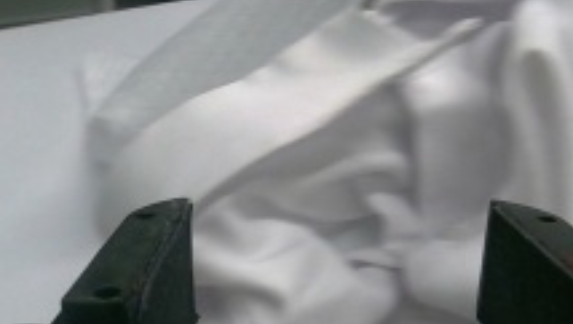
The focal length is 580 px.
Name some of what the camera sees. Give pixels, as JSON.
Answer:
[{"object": "crumpled white cloth", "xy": [360, 137]}]

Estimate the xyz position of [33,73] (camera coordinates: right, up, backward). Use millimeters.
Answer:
(-155, 54, -361)

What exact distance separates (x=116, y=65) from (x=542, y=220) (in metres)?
0.331

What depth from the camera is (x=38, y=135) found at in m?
0.301

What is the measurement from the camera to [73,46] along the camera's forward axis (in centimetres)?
40.6

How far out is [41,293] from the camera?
0.207 metres

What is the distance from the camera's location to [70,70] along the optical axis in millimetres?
372

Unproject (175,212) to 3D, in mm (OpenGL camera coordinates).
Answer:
(-18, -9, -96)

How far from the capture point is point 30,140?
295 millimetres

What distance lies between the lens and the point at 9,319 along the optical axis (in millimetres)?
194

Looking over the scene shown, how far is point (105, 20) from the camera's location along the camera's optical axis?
45.6 cm

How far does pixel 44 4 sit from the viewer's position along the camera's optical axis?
1.639 meters

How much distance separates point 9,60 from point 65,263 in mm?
207
